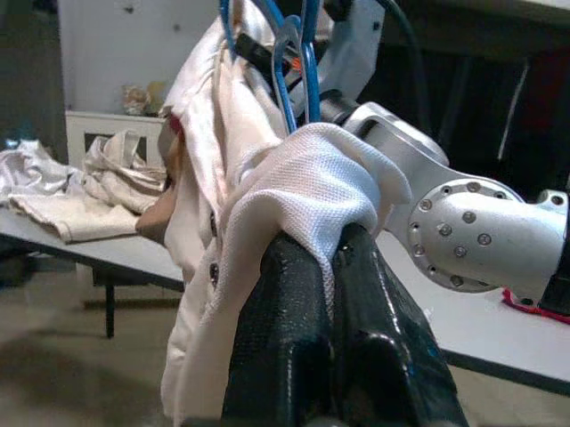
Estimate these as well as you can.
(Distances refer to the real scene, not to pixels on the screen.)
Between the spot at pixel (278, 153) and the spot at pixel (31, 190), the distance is 78.4 cm.
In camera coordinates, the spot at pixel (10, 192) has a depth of 67.5 cm.
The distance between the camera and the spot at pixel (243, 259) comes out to 8.2 cm.
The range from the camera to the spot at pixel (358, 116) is 20.6 cm.
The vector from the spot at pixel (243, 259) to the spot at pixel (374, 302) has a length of 3.4 cm.
